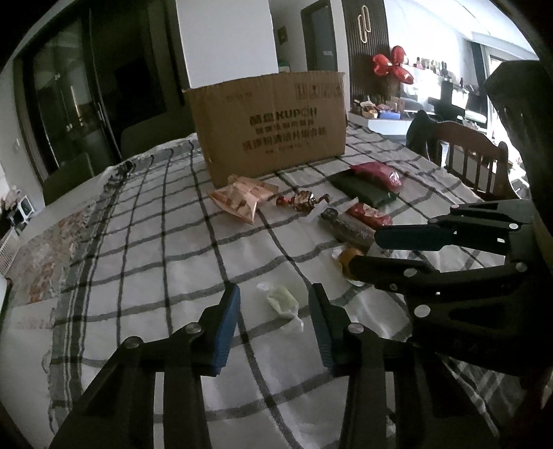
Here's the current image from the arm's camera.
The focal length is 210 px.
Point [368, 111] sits 180.9 centimetres from the camera.
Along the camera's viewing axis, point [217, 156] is 26.2 centimetres out.
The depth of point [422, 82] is 188.7 centimetres.
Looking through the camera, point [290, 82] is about 22.7 centimetres away.
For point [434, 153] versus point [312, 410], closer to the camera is point [312, 410].
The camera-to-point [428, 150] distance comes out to 41.0 centimetres.
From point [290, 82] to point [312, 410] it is 33.6 centimetres.
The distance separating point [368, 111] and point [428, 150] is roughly 187.2 centimetres.
